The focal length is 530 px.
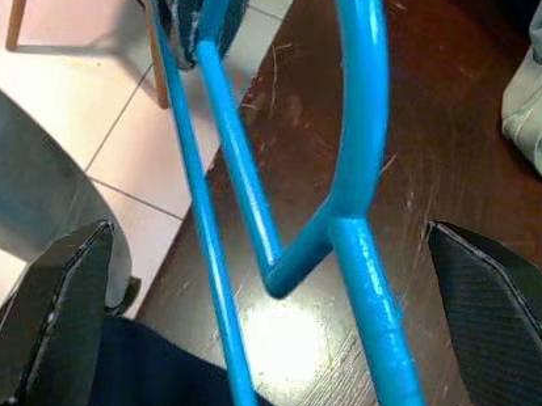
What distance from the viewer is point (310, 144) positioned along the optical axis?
0.272m

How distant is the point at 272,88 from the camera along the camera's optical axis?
28.0cm

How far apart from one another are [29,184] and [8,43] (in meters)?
0.949

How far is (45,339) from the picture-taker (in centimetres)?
7.3

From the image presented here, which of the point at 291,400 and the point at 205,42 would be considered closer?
the point at 205,42

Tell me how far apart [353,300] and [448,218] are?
202 mm

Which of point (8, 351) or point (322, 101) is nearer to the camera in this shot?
point (8, 351)

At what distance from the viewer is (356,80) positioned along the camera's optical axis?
7.3cm

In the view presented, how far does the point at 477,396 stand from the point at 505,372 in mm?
12

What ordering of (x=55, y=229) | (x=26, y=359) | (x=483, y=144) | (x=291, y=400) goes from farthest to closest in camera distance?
1. (x=55, y=229)
2. (x=483, y=144)
3. (x=291, y=400)
4. (x=26, y=359)

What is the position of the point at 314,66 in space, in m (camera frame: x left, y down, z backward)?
(-0.024, -0.076, -0.294)

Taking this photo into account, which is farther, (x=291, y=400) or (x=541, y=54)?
(x=541, y=54)

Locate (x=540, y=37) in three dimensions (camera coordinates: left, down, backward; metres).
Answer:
(-0.160, -0.099, -0.324)

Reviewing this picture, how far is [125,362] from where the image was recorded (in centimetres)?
19.5

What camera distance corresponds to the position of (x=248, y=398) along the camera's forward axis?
0.487ft

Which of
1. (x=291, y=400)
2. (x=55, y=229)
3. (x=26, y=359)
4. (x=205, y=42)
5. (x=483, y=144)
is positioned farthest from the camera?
(x=55, y=229)

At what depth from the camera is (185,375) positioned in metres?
0.199

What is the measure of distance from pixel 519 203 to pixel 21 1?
116.8cm

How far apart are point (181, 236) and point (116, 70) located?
42.11 inches

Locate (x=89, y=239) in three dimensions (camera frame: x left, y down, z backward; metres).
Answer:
(0.034, 0.007, -0.098)

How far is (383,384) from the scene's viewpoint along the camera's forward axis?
3.20 inches

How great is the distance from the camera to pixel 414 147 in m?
0.286

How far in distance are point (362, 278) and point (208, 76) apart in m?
0.056
